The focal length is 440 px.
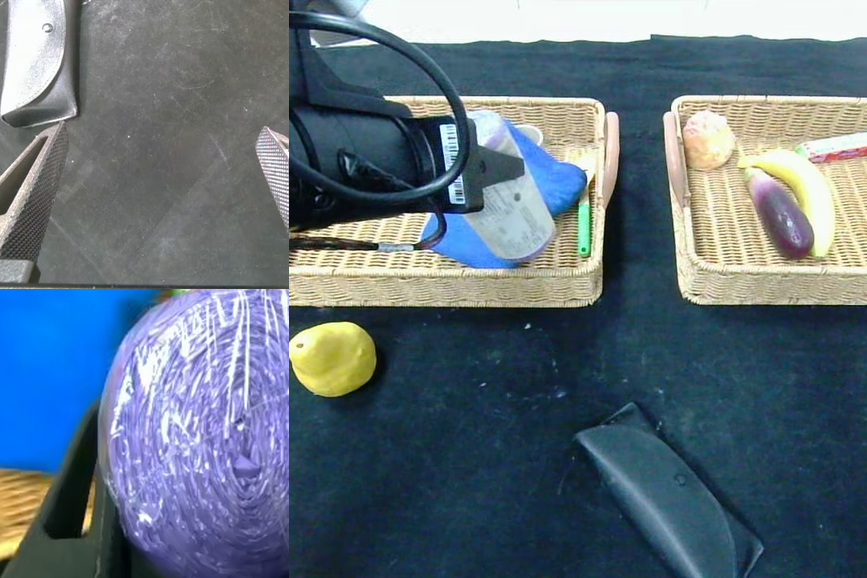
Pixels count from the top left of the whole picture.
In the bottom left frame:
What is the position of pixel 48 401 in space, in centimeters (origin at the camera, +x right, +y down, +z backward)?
(-5.3, -1.8, -24.8)

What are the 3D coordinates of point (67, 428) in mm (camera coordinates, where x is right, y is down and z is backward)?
(-42, -3, -250)

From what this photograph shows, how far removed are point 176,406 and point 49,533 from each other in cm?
3.5

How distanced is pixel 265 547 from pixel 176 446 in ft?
0.08

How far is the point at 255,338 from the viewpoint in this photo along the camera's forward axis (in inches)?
3.10

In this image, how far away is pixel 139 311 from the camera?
26.9 cm

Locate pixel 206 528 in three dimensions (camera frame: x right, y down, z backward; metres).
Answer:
(0.012, 0.018, -0.081)

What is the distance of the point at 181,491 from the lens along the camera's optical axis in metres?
0.08

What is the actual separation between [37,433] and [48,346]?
0.161 feet

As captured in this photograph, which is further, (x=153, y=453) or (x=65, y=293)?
(x=65, y=293)

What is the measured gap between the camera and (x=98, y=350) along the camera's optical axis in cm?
25.4

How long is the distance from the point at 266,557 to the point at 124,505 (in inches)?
1.14

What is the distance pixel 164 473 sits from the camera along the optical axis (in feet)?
0.27

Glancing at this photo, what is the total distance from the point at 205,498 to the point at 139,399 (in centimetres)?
2.2

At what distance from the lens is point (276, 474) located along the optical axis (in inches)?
3.08

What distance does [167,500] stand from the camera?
0.08 meters

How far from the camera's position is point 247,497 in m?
0.08

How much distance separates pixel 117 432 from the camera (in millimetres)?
87

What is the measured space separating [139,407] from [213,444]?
16mm
